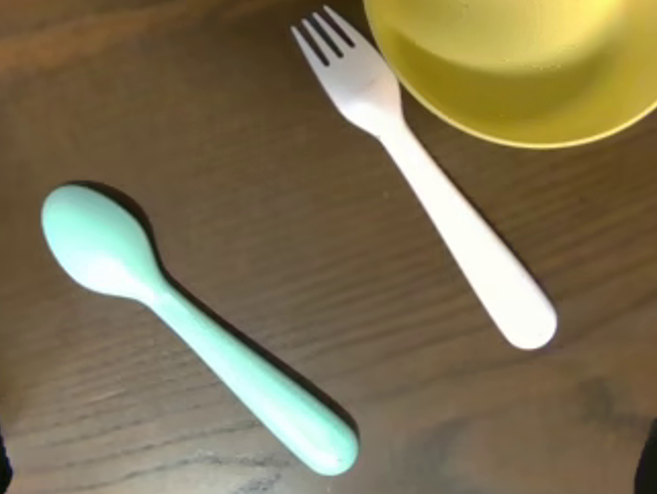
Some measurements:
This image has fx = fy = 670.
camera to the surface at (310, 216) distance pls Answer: 10.4 inches.
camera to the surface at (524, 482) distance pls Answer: 10.6 inches.
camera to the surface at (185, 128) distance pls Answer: 10.4 inches.
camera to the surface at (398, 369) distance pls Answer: 10.5 inches.
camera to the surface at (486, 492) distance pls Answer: 10.6 inches.
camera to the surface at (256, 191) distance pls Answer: 10.4 inches.
